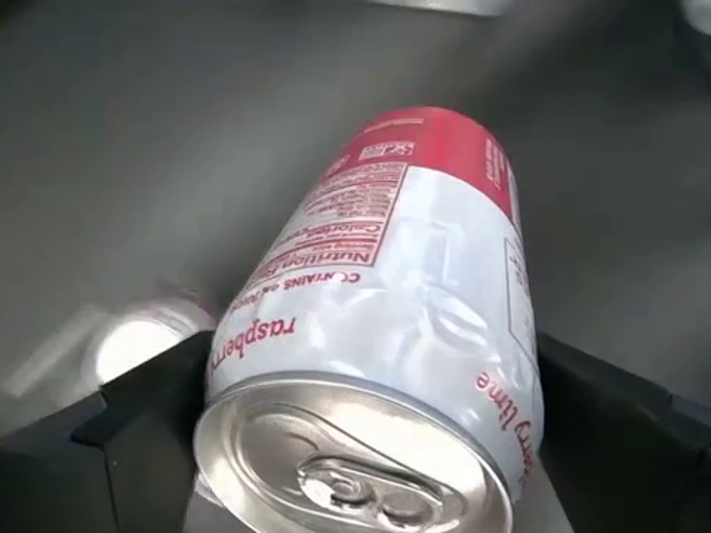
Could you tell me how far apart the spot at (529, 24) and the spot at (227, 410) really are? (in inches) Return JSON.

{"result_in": 17.4}

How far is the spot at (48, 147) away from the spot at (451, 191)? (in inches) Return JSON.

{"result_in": 14.4}

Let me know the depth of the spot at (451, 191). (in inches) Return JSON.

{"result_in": 3.8}

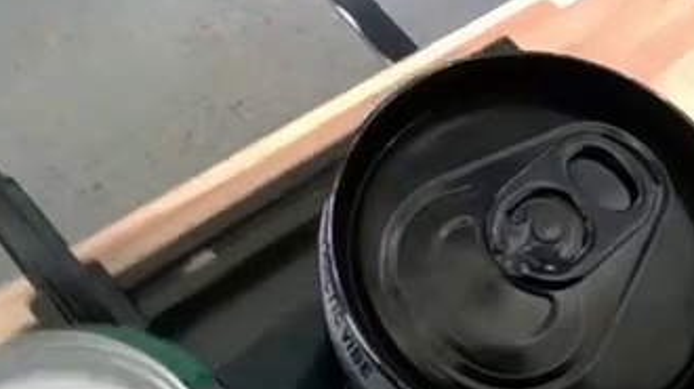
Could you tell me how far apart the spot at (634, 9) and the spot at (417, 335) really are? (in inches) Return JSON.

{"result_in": 11.4}

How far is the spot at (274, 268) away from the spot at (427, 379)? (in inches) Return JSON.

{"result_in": 6.7}

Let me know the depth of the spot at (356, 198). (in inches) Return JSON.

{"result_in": 3.5}

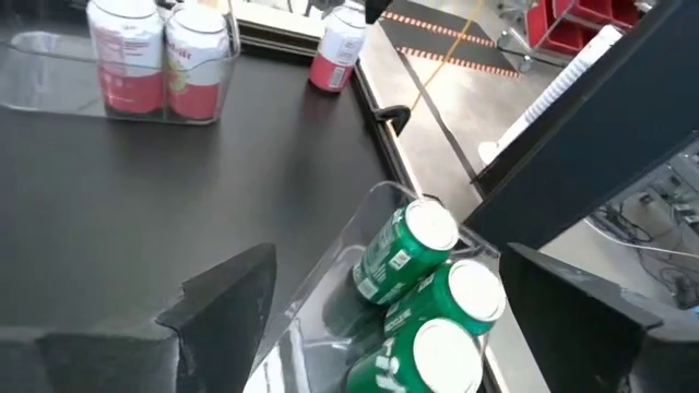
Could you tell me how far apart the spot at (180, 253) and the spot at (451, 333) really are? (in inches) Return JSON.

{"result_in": 10.5}

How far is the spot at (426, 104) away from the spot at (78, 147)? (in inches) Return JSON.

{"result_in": 100.8}

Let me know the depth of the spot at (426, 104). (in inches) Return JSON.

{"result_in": 106.4}

